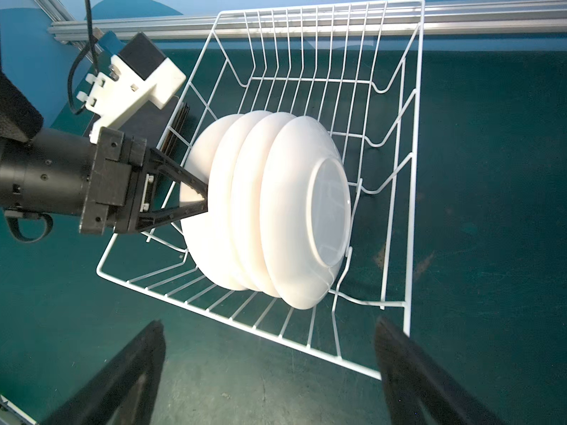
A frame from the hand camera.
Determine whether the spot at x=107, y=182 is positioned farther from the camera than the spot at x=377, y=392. No
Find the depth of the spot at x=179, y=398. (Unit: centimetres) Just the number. 32.3
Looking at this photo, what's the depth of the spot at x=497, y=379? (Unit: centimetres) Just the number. 29.3
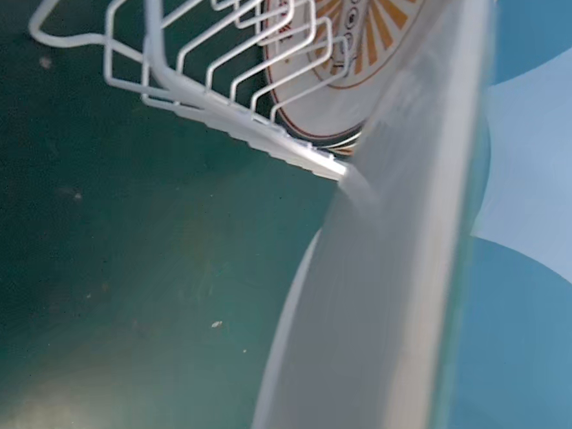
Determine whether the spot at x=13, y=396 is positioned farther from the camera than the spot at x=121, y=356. No
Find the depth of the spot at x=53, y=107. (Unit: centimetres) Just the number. 22.9
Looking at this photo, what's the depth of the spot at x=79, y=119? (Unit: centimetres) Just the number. 24.2
